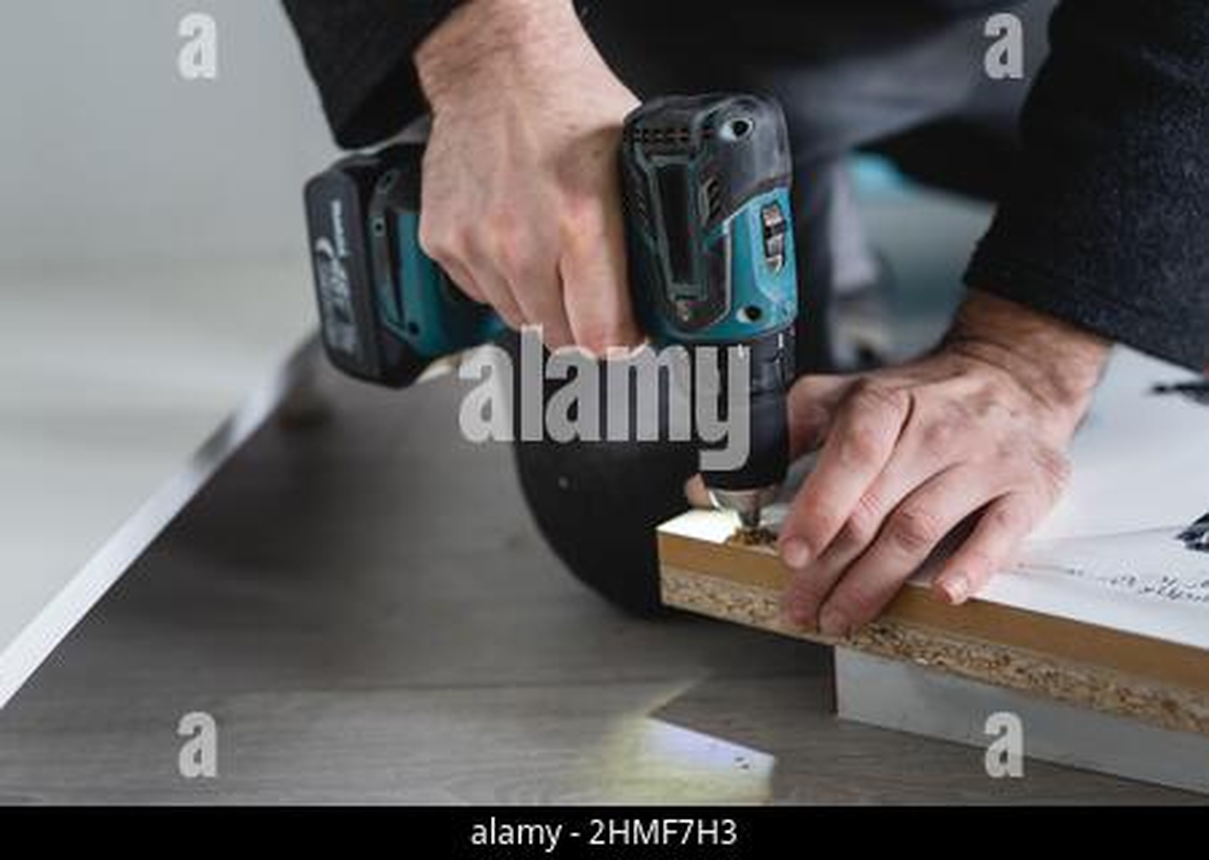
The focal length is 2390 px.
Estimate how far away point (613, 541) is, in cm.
140.6
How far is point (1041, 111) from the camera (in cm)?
130.0
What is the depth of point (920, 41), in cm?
155.6
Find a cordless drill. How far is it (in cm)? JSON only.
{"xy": [667, 240], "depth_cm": 114.5}
